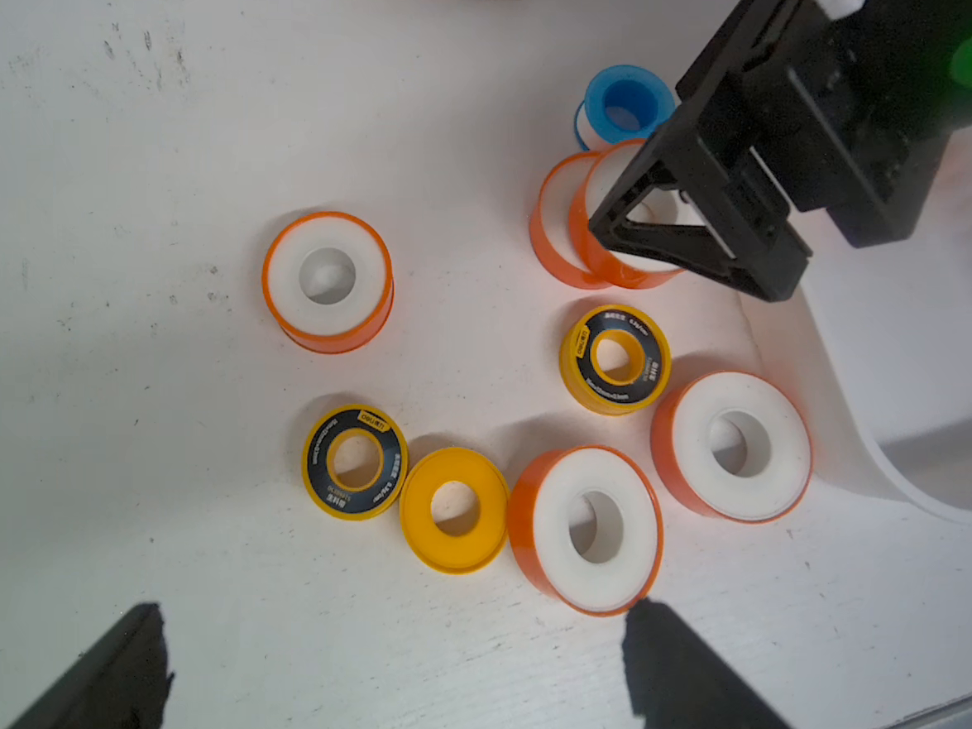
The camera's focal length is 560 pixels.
Which way should the camera pan to bring the orange-rimmed roll located at (327, 263) to the middle of the frame: right or left?
left

If someone blew on the outermost orange roll located at (730, 435) from the side facing away from the middle of the photo, which way would it drift in the image, right or left?
left

If you flipped this picture across its horizontal axis, on which side of the orange-rimmed roll located at (327, 263) would the outermost orange roll located at (730, 435) be: left or right?
right

